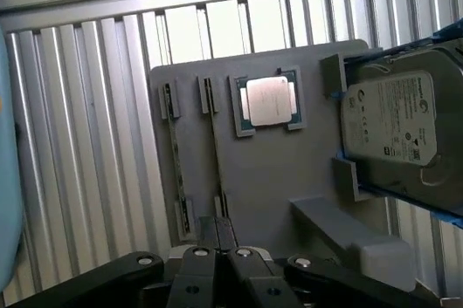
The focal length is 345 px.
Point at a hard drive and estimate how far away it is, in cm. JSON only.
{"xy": [399, 122], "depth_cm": 23.4}
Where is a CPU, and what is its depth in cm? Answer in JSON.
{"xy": [268, 101], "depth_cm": 30.9}
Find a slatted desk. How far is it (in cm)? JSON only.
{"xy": [81, 146], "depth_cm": 33.4}
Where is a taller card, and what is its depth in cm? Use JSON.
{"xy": [174, 153], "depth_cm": 31.9}
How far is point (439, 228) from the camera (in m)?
0.335
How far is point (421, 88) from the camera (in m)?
0.209
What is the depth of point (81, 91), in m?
0.332
